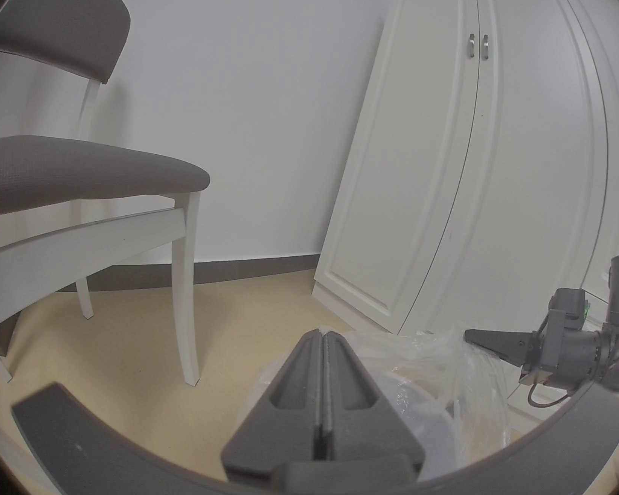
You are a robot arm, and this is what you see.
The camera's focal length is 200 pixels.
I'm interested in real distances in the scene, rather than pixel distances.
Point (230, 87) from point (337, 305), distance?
34.1 inches
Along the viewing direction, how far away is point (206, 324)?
20.9 inches
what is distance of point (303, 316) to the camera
27.7 inches
